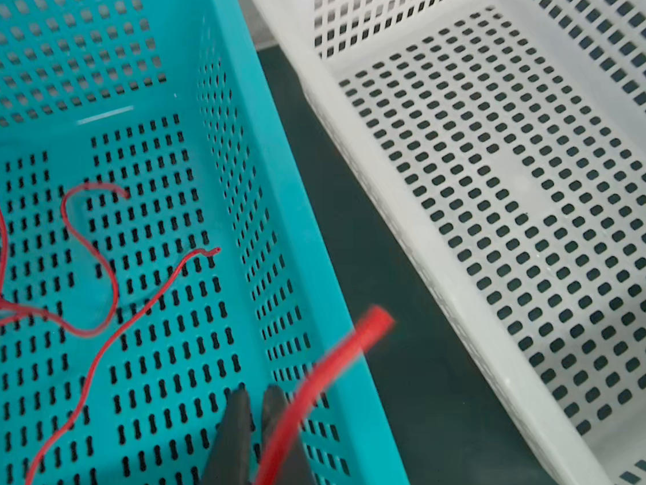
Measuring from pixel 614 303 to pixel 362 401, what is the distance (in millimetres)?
220

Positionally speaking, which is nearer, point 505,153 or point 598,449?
point 598,449

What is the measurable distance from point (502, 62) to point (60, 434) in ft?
1.266

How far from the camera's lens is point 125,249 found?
240 mm

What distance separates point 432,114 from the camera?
29.7 centimetres

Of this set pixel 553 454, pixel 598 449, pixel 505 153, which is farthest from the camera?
pixel 505 153

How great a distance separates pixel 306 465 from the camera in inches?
3.10

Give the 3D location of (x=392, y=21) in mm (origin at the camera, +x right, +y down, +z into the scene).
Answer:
(52, -159, 294)

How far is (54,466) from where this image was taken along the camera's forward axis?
0.678 feet

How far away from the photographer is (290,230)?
0.152m

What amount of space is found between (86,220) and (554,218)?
1.042 feet

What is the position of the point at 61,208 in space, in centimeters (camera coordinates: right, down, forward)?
(-17.9, -2.1, 23.6)

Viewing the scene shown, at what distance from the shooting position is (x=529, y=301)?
275mm

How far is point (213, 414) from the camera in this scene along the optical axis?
0.744 feet

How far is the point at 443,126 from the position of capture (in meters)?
0.295

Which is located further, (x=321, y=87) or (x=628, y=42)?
(x=628, y=42)

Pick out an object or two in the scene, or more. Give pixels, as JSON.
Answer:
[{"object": "red cable", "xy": [310, 386]}]

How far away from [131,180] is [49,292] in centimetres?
8.6
